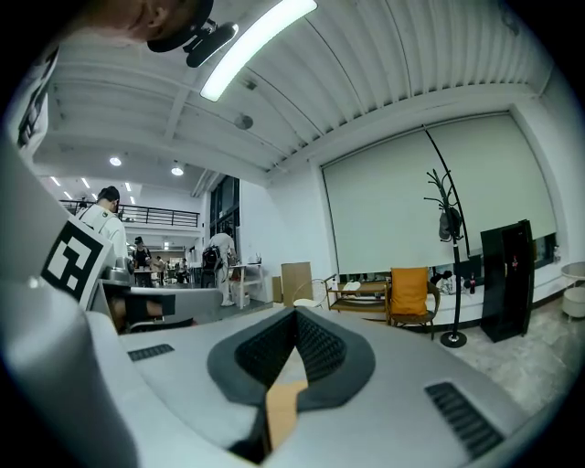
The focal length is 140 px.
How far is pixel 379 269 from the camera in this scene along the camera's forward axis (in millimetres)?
1628

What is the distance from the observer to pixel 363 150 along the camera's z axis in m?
1.79

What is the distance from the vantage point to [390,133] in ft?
4.92

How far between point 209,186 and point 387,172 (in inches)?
258.92

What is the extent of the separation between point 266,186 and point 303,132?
52.73 inches

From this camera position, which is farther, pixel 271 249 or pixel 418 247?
pixel 271 249

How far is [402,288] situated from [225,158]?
3052 millimetres

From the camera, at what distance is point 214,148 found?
1782 mm

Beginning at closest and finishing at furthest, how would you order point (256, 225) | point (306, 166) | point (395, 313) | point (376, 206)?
point (395, 313)
point (376, 206)
point (306, 166)
point (256, 225)

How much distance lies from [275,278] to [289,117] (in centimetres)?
263.5

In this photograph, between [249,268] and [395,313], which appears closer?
[395,313]

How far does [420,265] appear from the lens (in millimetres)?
1302

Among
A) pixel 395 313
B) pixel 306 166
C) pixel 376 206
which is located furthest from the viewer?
pixel 306 166

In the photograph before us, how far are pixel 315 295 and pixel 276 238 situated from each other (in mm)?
1254

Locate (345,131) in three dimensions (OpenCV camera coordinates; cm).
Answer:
(72.8, -156.9, 167.3)

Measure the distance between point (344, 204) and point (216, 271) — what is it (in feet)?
8.44

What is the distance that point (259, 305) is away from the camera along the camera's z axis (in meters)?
2.26

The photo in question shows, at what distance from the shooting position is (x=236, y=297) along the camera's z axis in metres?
2.29

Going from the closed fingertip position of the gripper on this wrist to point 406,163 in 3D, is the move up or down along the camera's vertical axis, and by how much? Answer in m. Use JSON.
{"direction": "up", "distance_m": 1.051}

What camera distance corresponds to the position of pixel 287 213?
8.047ft

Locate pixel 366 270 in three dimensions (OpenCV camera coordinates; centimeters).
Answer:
(96.4, 44.9, 174.2)

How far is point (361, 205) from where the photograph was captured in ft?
6.01

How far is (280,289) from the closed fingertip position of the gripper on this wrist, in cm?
249.8

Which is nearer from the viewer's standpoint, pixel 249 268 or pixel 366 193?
pixel 366 193

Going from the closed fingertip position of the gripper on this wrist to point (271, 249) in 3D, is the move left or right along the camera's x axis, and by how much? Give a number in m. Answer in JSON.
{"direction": "left", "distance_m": 0.477}

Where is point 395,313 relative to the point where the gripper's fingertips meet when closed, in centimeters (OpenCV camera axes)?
(99.3, 69.7, 98.0)

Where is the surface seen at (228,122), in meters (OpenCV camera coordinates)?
(-0.886, -1.521, 1.411)
